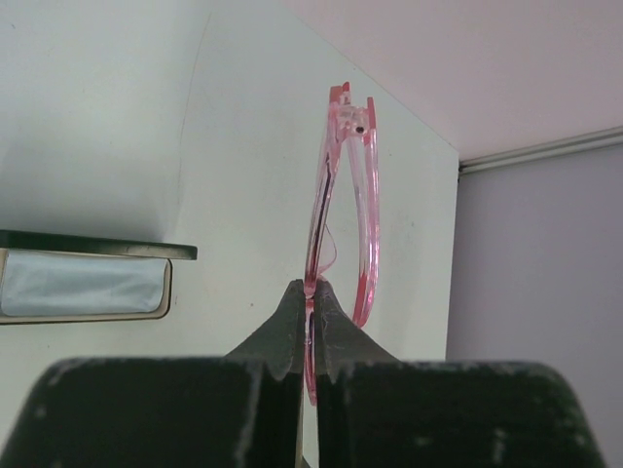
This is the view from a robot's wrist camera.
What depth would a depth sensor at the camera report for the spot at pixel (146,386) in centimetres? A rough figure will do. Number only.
3
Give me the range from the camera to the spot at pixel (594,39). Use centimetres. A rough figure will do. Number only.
56
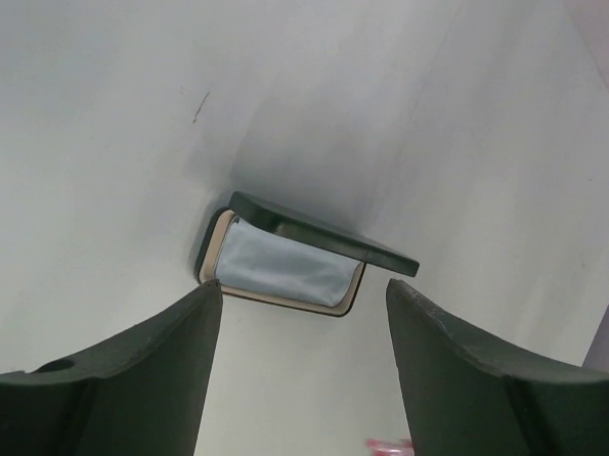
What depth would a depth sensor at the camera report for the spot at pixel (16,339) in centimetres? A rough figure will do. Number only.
27
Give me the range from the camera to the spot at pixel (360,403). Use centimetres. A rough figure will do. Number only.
45
